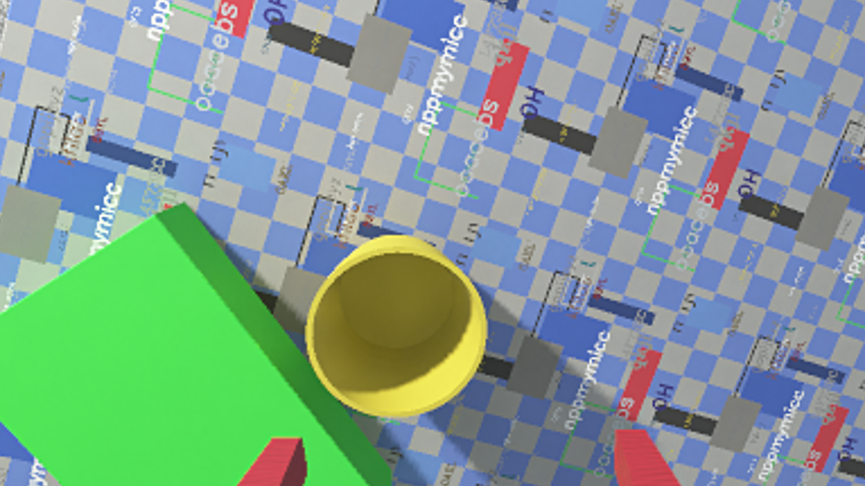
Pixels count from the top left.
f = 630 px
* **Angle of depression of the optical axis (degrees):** 78
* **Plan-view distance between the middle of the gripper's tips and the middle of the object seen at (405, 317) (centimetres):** 3.9
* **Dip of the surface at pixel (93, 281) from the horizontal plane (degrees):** 0
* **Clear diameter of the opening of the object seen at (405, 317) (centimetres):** 9.5
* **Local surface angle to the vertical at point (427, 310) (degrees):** 90
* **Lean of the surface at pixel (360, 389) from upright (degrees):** 6
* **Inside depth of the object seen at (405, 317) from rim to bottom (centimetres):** 8.2
